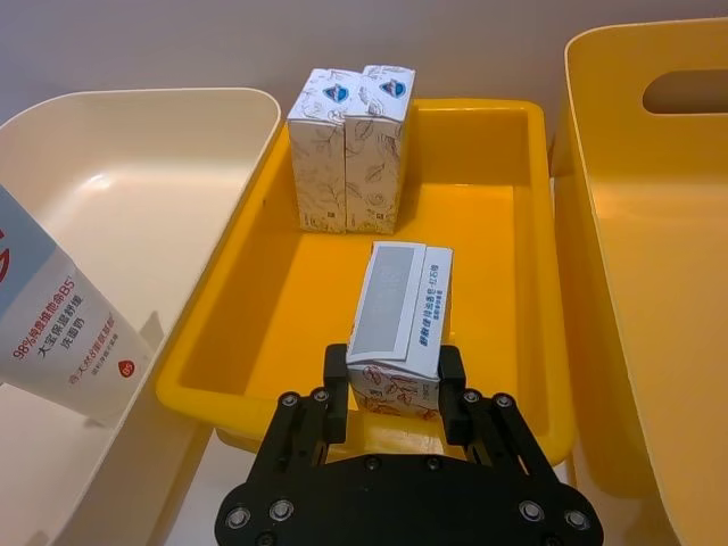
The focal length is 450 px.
Which of the two, the yellow tray near (x=478, y=106) or the carton near (x=399, y=308), is further from the camera? the yellow tray
Is the spot at (x=361, y=330) or the spot at (x=701, y=279) the nearer one? the spot at (x=361, y=330)
Need the camera-distance difference: the spot at (x=124, y=220) minus the spot at (x=676, y=180). 6.3 cm
Guess how far the spot at (x=557, y=97) is from the lens. 31.1 cm
